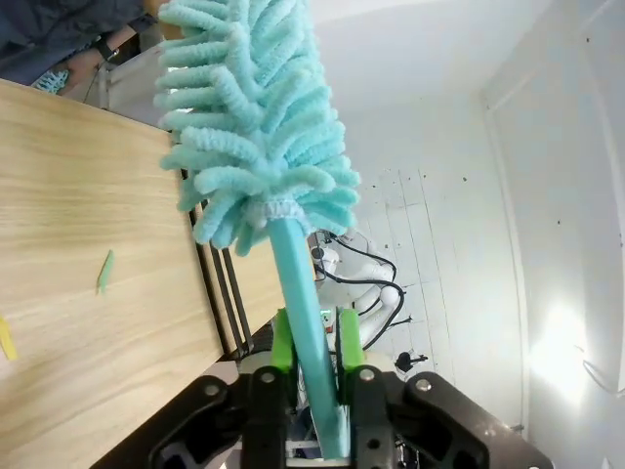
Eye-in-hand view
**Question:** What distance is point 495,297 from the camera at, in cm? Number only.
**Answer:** 330.2

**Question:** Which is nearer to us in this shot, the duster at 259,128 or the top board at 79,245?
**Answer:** duster

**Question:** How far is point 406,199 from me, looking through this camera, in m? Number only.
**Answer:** 3.428

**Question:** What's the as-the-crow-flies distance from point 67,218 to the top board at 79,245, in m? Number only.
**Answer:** 0.016

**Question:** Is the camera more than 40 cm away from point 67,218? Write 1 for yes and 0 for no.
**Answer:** 0

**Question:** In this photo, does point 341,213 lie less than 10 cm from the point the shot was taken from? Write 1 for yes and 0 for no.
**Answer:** 0

